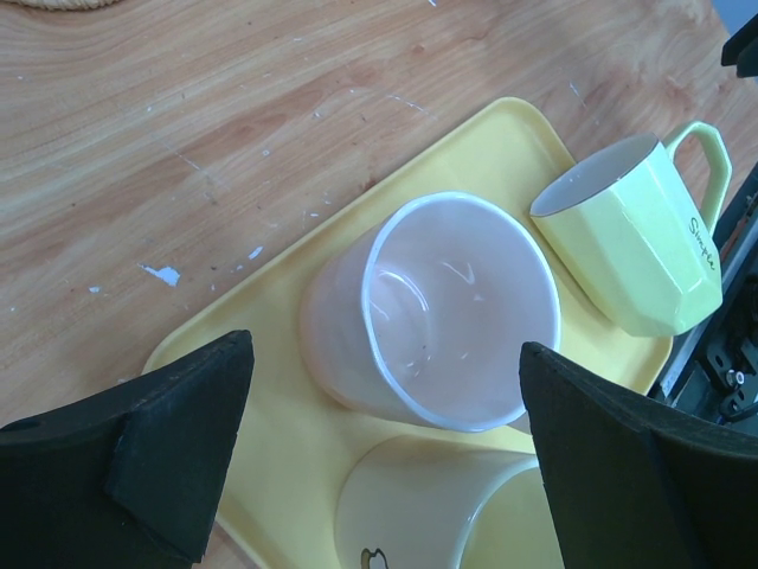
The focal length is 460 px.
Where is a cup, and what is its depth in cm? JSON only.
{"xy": [620, 218], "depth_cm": 25.1}
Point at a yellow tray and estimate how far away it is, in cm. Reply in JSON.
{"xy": [301, 443], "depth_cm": 21.8}
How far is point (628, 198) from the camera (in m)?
0.246
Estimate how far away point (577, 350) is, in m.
0.309
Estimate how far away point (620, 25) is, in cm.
41.2
